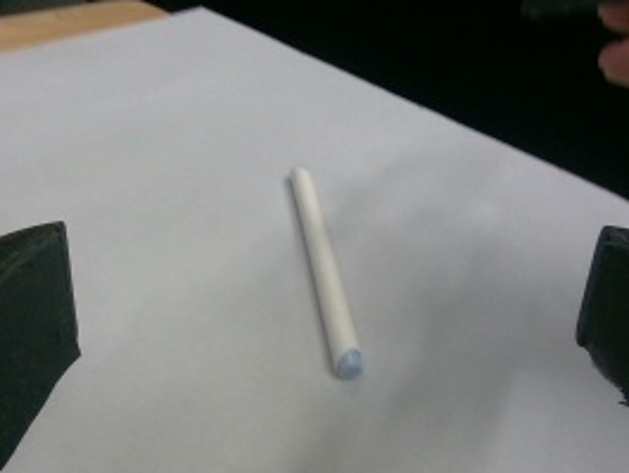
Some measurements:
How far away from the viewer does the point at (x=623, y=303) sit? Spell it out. Eight centimetres.
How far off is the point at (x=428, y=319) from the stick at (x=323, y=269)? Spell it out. Six centimetres.
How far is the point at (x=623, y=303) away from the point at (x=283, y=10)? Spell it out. One hundred fifteen centimetres.
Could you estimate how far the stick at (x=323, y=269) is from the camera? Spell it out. Twenty-five centimetres.
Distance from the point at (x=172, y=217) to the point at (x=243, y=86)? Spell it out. Eighteen centimetres.
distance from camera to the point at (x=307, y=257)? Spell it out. Twenty-seven centimetres.
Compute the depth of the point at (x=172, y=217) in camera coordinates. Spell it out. Twenty-seven centimetres.
